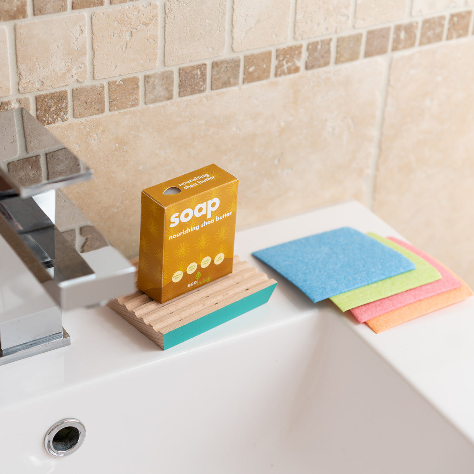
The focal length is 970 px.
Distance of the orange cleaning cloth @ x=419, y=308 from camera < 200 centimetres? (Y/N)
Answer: Y
